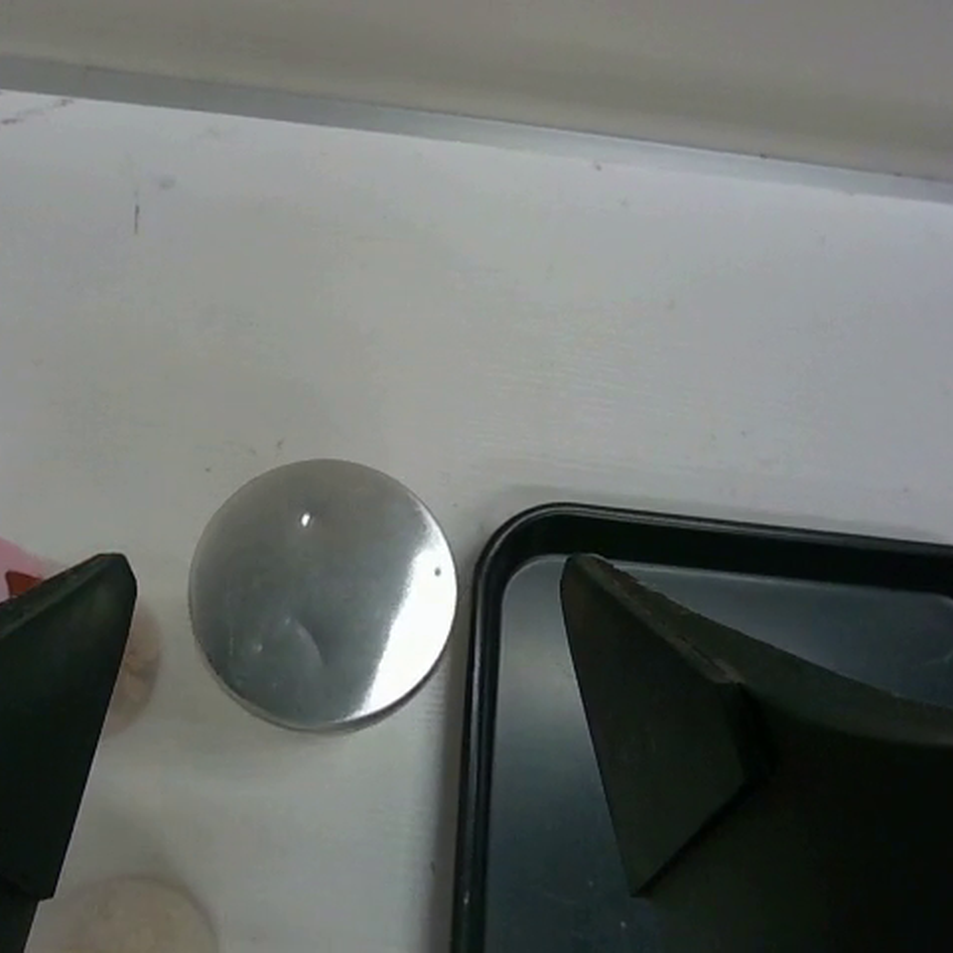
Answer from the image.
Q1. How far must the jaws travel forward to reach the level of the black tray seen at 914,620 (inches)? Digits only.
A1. 3.1

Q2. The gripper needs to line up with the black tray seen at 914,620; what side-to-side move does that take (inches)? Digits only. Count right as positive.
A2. 9.2

